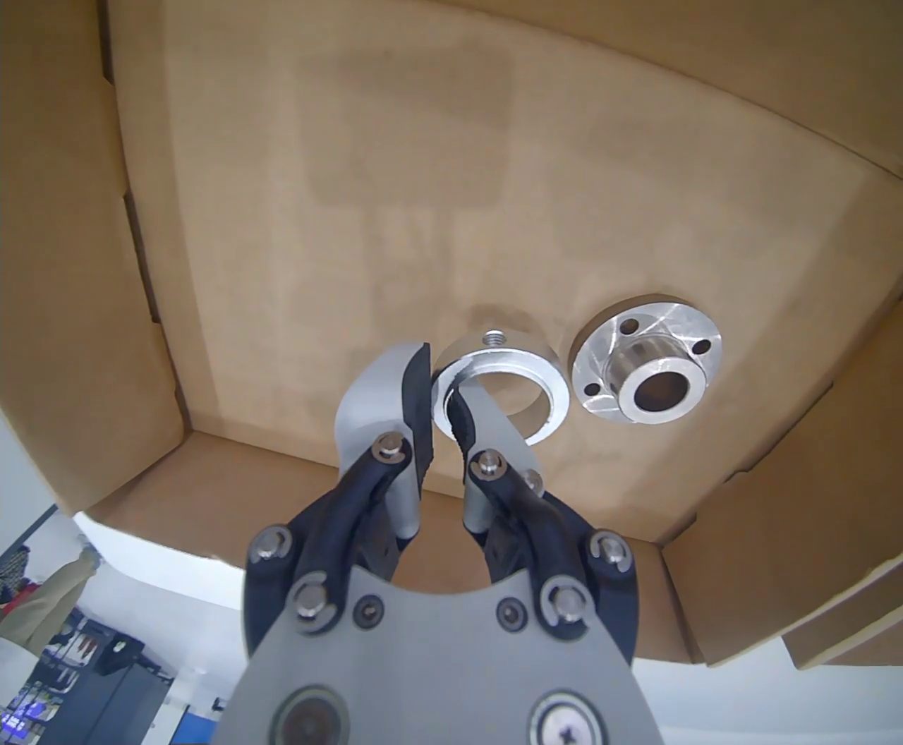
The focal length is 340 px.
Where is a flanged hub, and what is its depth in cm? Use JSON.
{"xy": [635, 359], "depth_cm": 11.8}
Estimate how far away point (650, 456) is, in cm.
16.4
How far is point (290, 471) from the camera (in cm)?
18.9
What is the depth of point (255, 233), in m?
0.128
